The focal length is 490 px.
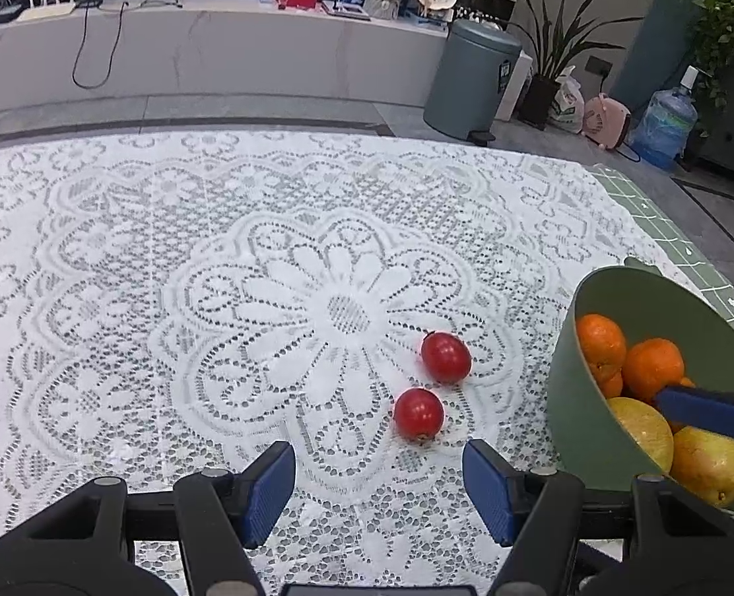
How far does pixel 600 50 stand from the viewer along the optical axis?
210.7cm

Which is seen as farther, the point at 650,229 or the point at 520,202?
the point at 650,229

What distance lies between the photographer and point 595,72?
2.159 meters

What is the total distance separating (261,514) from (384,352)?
228mm

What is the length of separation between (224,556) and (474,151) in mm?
602

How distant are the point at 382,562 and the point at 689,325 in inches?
11.62

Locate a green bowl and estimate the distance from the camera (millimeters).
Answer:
[581,422], 244 millimeters

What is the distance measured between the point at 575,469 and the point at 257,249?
0.274 meters

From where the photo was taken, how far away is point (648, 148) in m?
2.172

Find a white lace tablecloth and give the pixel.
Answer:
(112, 303)

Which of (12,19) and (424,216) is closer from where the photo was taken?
(424,216)

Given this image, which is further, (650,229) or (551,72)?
(551,72)

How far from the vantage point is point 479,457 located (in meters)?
0.126

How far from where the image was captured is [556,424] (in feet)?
0.900

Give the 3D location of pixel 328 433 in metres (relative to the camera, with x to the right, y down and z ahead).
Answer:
(-0.022, 0.077, 0.273)

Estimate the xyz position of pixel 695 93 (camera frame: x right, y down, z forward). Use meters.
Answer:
(1.762, -1.152, 2.070)

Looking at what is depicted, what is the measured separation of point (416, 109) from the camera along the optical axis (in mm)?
1801

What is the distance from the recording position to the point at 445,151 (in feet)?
1.901

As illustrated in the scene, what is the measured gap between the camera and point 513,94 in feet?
6.074
